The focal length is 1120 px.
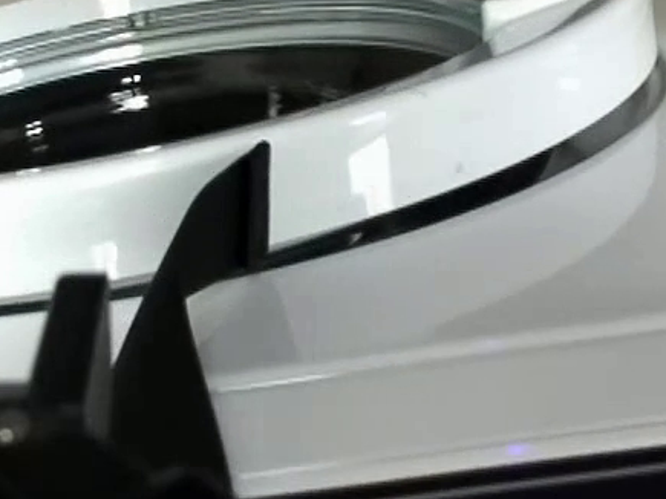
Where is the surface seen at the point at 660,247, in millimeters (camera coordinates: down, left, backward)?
(-1, -101, -369)

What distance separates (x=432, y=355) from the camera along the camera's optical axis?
12.61 inches

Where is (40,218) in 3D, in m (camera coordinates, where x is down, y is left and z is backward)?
(-0.010, 0.096, -0.358)

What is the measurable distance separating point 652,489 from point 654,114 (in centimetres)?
26.2

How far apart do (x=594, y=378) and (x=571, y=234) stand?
9.0 cm

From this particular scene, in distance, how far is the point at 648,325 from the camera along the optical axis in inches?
12.79

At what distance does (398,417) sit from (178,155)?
0.120 m

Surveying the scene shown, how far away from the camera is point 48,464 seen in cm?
10.8

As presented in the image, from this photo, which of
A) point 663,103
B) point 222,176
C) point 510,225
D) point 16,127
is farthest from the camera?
point 16,127

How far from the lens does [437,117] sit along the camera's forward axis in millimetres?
397

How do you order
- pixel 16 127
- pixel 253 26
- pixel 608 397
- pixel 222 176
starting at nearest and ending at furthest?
pixel 608 397 < pixel 222 176 < pixel 16 127 < pixel 253 26

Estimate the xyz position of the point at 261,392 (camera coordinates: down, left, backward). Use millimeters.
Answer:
(39, 20, -312)

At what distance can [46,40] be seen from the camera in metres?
0.717

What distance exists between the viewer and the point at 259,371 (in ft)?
1.054

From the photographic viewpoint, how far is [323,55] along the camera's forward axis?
2.341ft

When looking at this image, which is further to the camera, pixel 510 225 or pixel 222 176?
pixel 510 225

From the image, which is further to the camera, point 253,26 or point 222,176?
point 253,26

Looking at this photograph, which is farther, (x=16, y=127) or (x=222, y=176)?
(x=16, y=127)

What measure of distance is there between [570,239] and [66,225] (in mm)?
165

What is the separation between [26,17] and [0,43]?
0.082 feet

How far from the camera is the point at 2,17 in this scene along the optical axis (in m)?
0.707

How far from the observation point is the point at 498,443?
283 millimetres

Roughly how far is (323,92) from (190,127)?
0.083 m
